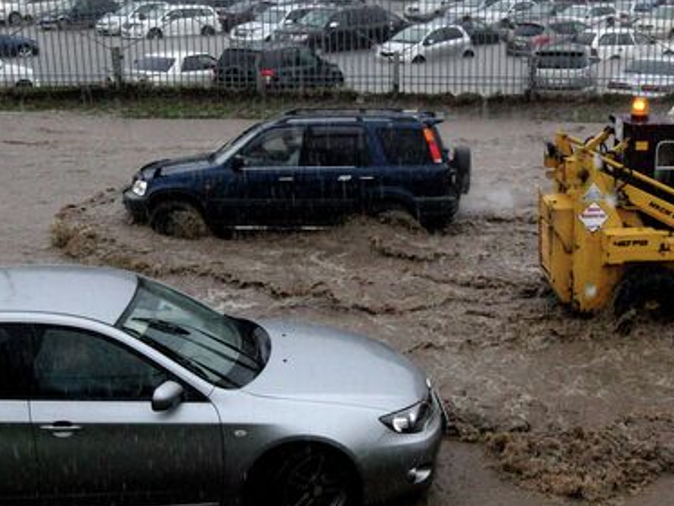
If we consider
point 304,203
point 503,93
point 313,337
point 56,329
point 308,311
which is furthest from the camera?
point 503,93

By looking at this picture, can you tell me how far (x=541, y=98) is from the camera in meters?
22.5

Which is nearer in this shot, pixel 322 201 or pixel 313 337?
pixel 313 337

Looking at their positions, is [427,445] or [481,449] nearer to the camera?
[427,445]

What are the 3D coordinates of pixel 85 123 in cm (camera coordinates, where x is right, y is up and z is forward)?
(-478, 246, 2112)

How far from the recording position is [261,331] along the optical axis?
7.37m

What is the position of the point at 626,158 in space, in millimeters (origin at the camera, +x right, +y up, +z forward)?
(2552, 836, 9629)

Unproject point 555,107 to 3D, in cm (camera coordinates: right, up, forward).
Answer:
(447, 297, 2239)

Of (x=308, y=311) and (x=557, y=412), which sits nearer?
(x=557, y=412)

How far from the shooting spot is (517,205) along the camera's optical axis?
14857 mm

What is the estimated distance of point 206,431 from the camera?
6125 mm

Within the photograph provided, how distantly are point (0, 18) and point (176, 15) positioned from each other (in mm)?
3755

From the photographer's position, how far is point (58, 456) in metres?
6.10

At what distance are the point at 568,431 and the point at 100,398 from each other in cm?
353

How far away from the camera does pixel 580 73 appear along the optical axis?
22.7 metres

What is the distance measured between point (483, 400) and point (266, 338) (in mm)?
2194

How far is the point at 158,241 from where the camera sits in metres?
12.8

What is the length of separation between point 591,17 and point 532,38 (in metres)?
3.65

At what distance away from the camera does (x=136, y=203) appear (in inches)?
515

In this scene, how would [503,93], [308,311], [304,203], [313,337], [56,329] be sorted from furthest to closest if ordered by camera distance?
[503,93]
[304,203]
[308,311]
[313,337]
[56,329]

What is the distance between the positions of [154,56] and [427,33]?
5892mm

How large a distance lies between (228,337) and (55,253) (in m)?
6.15

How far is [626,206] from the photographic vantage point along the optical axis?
31.4 feet
